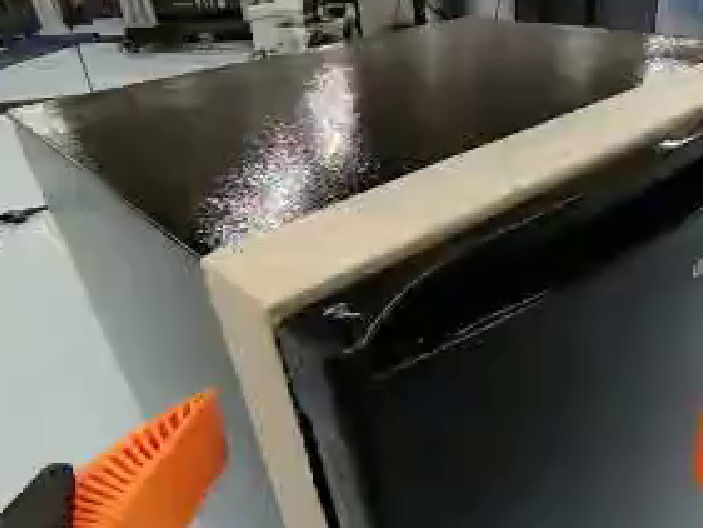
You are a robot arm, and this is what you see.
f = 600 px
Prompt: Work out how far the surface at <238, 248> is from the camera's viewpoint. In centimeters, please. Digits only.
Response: 22.9

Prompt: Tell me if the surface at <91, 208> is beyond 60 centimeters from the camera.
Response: Nope.

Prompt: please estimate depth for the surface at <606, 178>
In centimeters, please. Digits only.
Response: 25.3

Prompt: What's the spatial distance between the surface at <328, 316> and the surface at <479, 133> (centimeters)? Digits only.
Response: 17.2

